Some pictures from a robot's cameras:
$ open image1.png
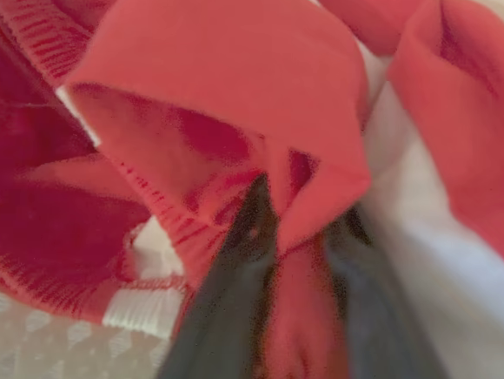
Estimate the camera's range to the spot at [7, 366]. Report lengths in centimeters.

14.5 cm

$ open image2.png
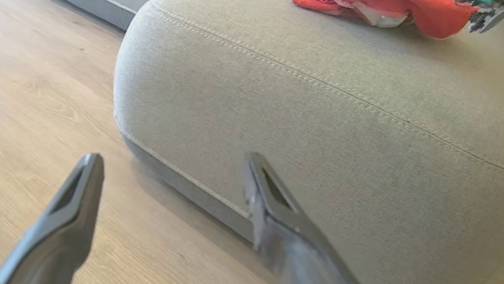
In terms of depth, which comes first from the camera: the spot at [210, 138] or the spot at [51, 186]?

the spot at [210, 138]

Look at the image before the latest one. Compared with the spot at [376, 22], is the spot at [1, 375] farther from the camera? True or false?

true

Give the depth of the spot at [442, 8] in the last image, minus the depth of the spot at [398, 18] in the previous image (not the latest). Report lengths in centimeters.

31.7 cm

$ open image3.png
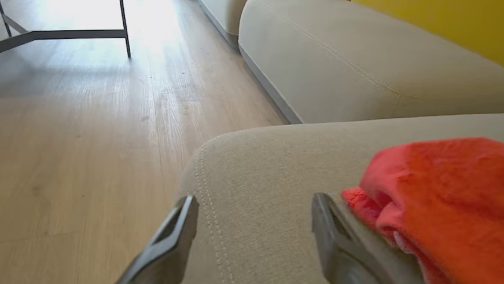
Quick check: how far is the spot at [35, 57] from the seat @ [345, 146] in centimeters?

156.0 cm

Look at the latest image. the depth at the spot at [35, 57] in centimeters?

134.2 cm

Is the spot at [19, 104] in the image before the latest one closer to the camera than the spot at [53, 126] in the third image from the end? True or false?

false

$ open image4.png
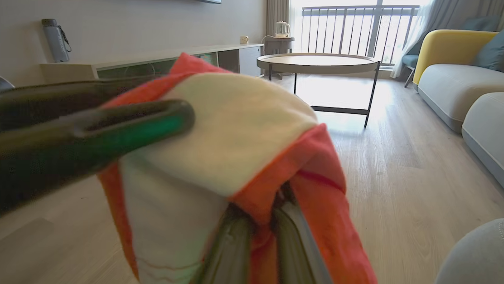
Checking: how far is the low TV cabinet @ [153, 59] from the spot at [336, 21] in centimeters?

288.7 cm

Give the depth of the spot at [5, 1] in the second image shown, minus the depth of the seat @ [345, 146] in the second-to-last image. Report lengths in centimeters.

70.1 cm

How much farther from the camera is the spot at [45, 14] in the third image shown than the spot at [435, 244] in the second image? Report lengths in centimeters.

145.9 cm

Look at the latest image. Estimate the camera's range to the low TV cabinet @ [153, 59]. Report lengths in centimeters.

129.7 cm

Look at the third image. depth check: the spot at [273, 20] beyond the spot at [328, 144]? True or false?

true

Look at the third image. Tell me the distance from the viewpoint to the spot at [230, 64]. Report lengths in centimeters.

150.4 cm

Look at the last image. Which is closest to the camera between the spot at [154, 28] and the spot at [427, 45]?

the spot at [154, 28]

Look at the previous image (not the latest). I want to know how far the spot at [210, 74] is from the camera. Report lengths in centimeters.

137.2 cm

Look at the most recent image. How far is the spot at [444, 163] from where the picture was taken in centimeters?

110.7 cm

